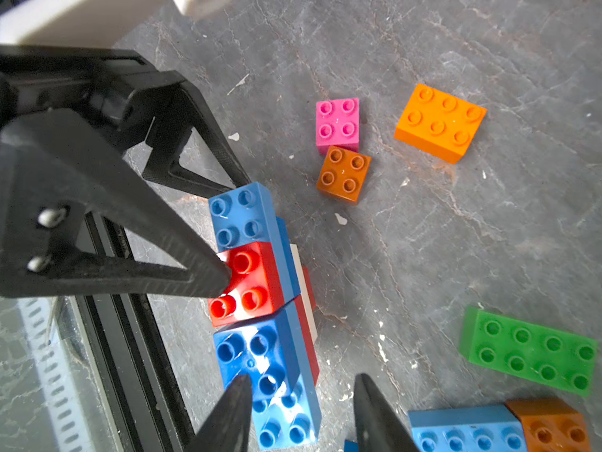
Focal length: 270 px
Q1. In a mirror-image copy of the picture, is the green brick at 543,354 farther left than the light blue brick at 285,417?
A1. Yes.

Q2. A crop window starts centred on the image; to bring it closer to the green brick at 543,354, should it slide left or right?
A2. Right.

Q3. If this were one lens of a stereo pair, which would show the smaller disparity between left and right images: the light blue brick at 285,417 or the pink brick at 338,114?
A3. The pink brick.

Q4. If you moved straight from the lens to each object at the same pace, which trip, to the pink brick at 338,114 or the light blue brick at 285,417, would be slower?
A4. The pink brick.

